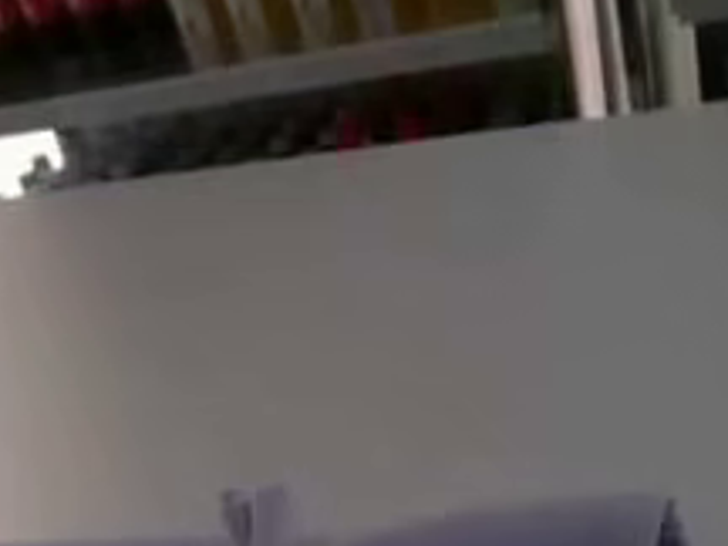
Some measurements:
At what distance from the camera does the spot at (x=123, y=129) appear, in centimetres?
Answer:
160 centimeters
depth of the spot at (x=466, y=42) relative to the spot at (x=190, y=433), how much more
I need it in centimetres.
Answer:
71 centimeters
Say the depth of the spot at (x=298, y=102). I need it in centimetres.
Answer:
147 centimeters
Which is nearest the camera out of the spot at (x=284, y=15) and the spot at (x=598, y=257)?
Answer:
The spot at (x=598, y=257)
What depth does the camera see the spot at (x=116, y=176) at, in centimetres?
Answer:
147 centimeters
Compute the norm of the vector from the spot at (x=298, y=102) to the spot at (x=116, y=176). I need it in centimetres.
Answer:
26 centimeters
